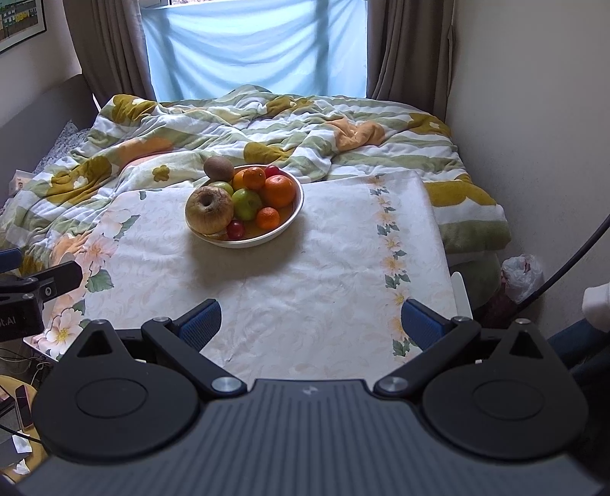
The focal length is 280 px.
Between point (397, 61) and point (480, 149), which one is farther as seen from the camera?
point (397, 61)

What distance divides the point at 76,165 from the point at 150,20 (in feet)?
3.28

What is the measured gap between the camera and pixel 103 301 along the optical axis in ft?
1.16

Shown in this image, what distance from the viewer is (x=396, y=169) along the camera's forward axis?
2.882 ft

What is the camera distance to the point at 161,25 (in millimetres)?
1165

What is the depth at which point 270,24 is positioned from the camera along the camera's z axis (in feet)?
4.06

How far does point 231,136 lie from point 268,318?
0.80 metres

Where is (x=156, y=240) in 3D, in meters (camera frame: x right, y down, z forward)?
(-0.263, 0.010, 0.442)

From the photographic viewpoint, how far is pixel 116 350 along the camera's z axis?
6.3cm

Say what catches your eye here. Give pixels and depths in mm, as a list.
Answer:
- floral tablecloth [305, 274]: 393 mm
- large wrinkled tan apple [209, 210]: 379 mm
- cream bowl [291, 217]: 419 mm
- plastic bag [522, 274]: 663 mm
- rumpled floral duvet [190, 129]: 998 mm
- kiwi [219, 168]: 463 mm

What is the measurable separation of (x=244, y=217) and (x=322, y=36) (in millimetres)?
1373

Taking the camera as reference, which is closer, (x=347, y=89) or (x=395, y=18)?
(x=395, y=18)

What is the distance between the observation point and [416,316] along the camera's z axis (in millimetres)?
114

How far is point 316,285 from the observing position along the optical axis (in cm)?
38.0

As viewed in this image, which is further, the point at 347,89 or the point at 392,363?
the point at 347,89

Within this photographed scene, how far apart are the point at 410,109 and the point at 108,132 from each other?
4.646ft

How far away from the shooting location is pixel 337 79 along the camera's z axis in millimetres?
1473

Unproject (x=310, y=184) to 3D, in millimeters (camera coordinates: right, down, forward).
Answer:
(3, -99, 559)
